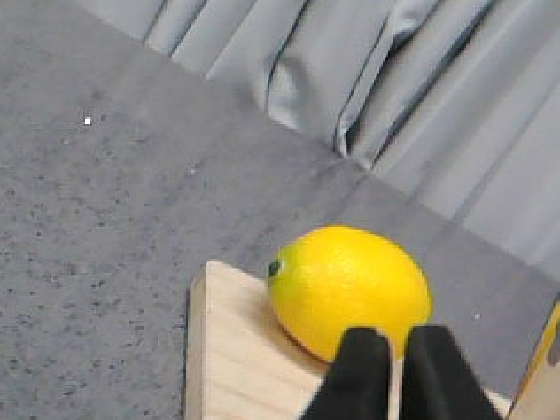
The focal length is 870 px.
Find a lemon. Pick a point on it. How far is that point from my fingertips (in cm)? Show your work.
Where the fingertips would meet: at (396, 388), depth ≈ 11.6 cm
Lemon: at (341, 277), depth ≈ 40.0 cm
Forward = object depth - fingertip depth = 40.0 - 11.6 = 28.4 cm
Right of the fingertips ≈ -2.6 cm
Down from the fingertips ≈ 3.0 cm
Distance = √(forward² + right² + down²) = √(28.4² + (-2.6)² + 3.0²) = 28.7 cm
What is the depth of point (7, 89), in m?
0.513
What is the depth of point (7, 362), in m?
0.330
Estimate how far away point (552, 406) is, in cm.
34.2
